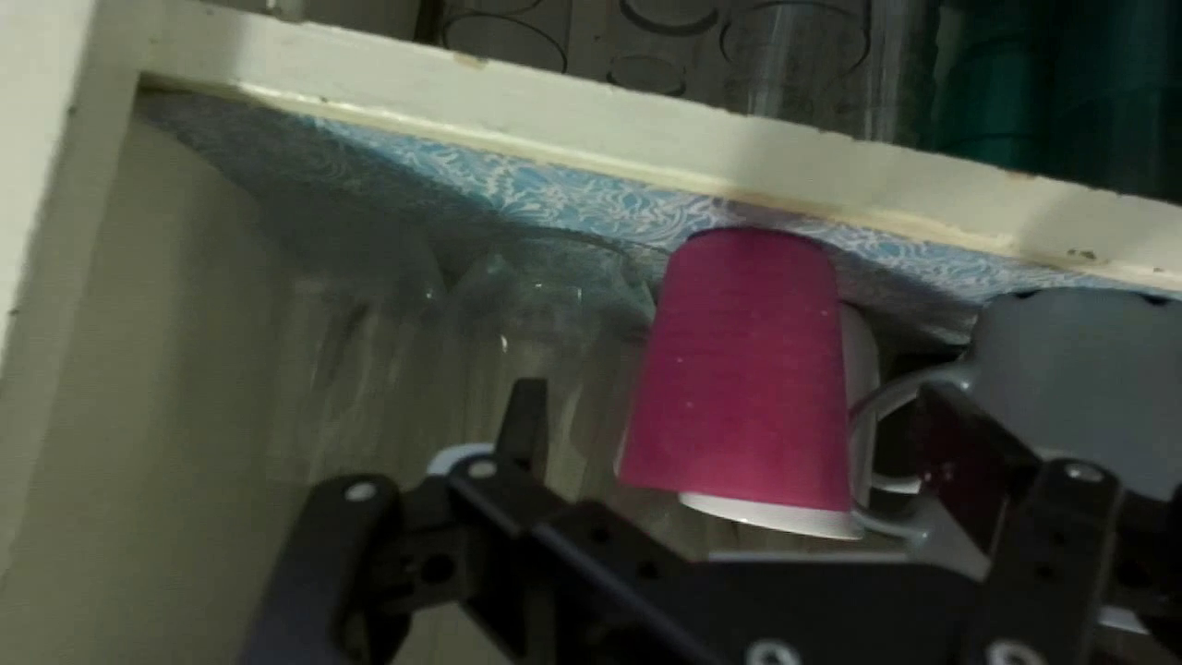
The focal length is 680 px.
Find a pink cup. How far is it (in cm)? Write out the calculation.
Pixel: (736, 444)
Endpoints: (647, 349), (845, 397)
Span in the image = sqrt((845 - 647)^2 + (397 - 349)^2) = 204 px
Physical span: about 6.3 cm
Depth = focal length * physical span / span in the image = 680 * 6.3 / 204 = 21.0 cm
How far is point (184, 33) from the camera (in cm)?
17.3
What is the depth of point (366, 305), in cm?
26.3
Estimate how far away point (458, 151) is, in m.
0.191
